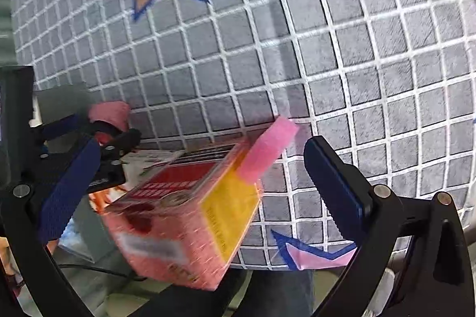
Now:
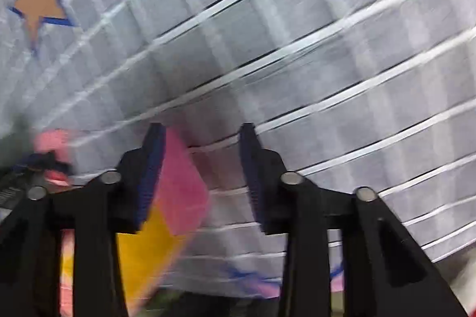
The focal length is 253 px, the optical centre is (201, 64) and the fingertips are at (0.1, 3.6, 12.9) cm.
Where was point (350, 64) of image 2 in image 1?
[408, 78]
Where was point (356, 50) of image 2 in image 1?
[413, 70]
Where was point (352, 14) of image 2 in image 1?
[415, 49]
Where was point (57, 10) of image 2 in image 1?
out of view
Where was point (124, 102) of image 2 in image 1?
[240, 75]
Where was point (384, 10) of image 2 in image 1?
[432, 50]
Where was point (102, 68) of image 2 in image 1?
[225, 44]
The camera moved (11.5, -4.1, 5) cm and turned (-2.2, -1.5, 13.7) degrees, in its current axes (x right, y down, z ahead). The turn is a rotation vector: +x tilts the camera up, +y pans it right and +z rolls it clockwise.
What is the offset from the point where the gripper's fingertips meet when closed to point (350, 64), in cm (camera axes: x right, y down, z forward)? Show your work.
Match in image 1: (408, 78)
Lens distortion: too large to triangulate
Depth ≈ 12.6 cm
Right of the camera ≈ 8.5 cm
Down from the camera ≈ 0.0 cm
From the fingertips = (right, down, depth) - fingertips = (8.5, 0.0, 12.6) - (0.1, 3.6, 12.9) = (8.4, -3.6, -0.3) cm
Is that point where the fingertips would close? no
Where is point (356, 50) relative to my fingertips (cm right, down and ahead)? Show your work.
Match in image 1: (413, 70)
Lens distortion: too large to triangulate
Depth ≈ 12.3 cm
Right of the camera ≈ 8.7 cm
Down from the camera ≈ -0.8 cm
From the fingertips = (right, down, depth) - fingertips = (8.7, -0.8, 12.3) - (0.1, 3.6, 12.9) = (8.6, -4.4, -0.6) cm
Is that point where the fingertips would close? no
